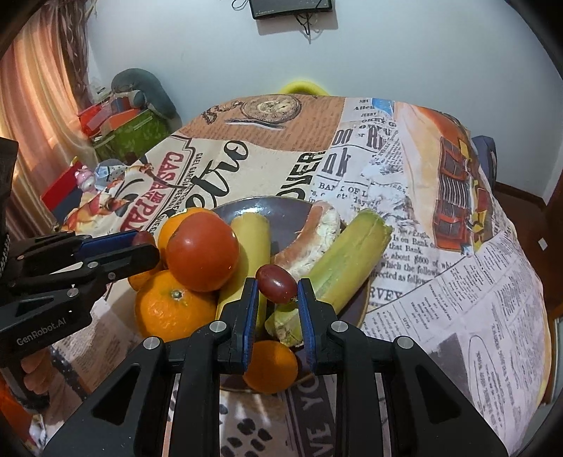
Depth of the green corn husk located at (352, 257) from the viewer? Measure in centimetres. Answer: It's about 13.7 cm away.
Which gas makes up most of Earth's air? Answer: Nitrogen
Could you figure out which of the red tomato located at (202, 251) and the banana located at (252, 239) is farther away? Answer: That's the banana.
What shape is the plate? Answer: The plate is round.
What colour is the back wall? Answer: The back wall is pale grey-white.
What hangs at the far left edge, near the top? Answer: It is an orange-brown curtain.
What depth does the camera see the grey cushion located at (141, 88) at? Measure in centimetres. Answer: It's roughly 99.0 cm from the lens.
